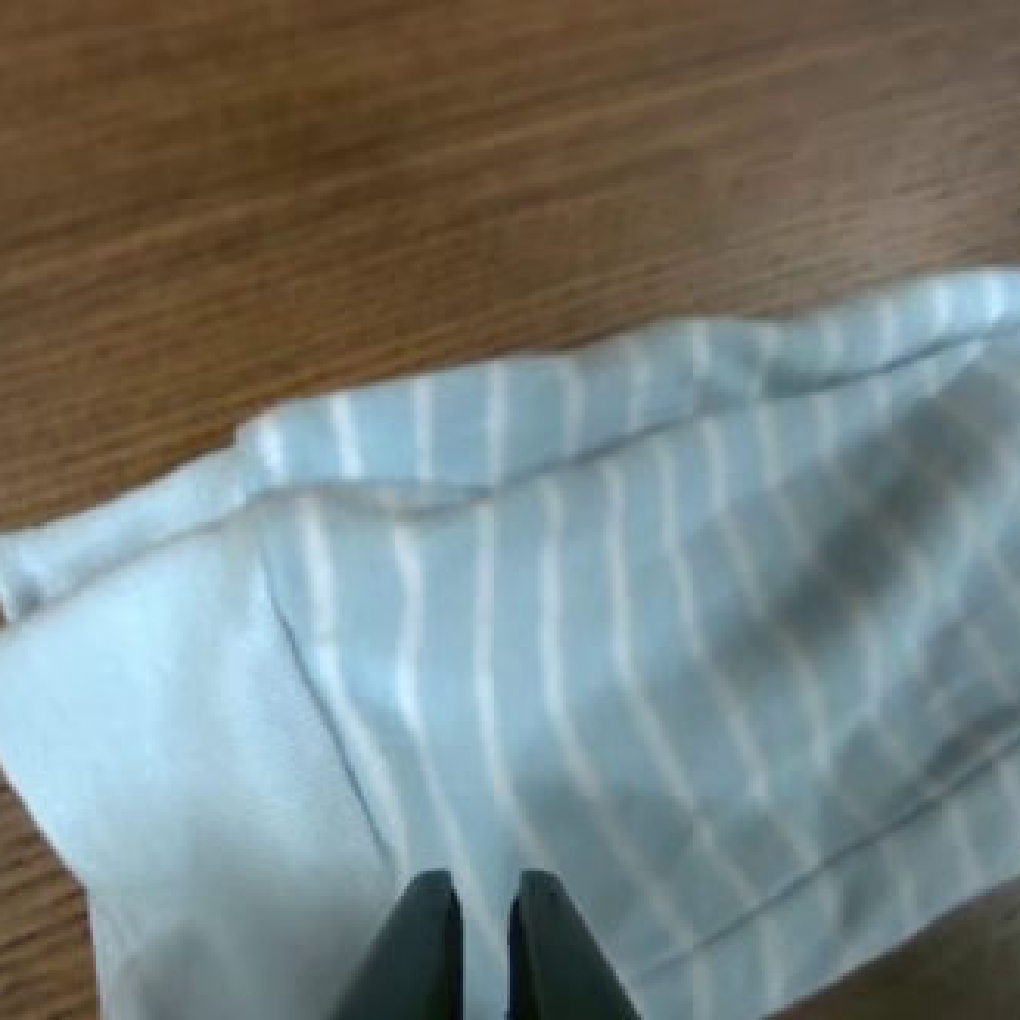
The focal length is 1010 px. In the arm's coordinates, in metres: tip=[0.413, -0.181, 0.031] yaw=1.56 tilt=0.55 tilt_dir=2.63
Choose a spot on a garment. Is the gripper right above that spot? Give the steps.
Garment: at (738, 617)
Where the gripper would land: (411, 831)
Offset right in the image ≈ 0.048 m
Offset up in the image ≈ 0.027 m
Image right, in the arm's axes = (cos(yaw), sin(yaw)) = (cos(1.56), sin(1.56)) = (0.011, 1.000)
Image up, in the arm's axes = (-sin(yaw), cos(yaw)) = (-1.000, 0.011)
Move = offset right × image right + offset up × image up = 0.048 × (0.011, 1.000) + 0.027 × (-1.000, 0.011) = (-0.026, 0.048) m
Goal = tip + move = (0.413, -0.181) + (-0.026, 0.048) = (0.387, -0.133) m
Length of the move = √((-0.026)² + 0.048²) = 0.055 m
Lined up (within 0.02 m)? 0.055 ≥ 0.02, so no
